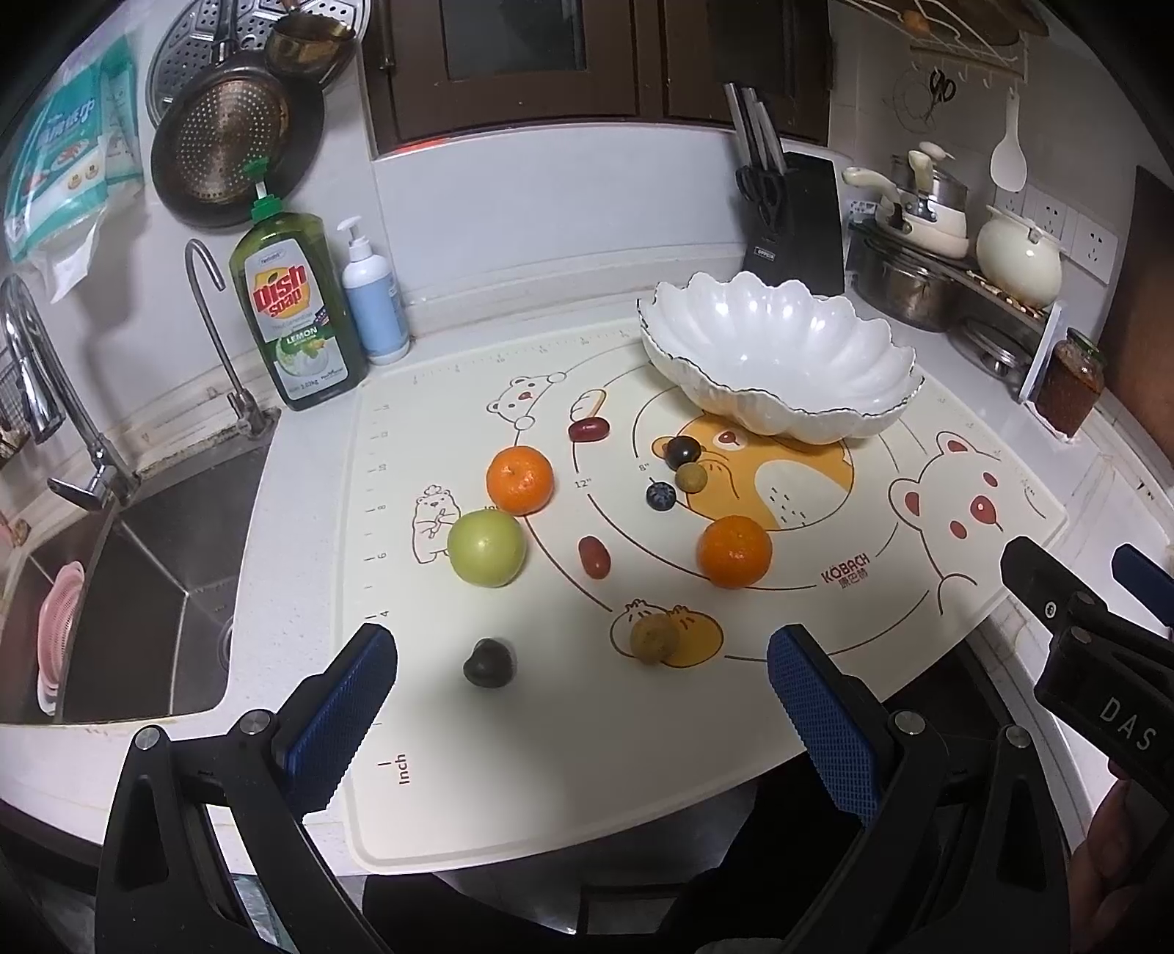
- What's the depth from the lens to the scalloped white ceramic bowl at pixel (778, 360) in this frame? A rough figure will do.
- Maybe 18 in.
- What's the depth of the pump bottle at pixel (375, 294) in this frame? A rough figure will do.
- Maybe 17 in.
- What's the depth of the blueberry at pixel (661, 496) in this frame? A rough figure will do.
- Maybe 12 in.
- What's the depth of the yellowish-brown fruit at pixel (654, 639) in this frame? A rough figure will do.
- Maybe 9 in.
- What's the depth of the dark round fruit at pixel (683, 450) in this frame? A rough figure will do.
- Maybe 13 in.
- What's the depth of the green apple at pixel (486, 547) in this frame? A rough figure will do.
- Maybe 10 in.
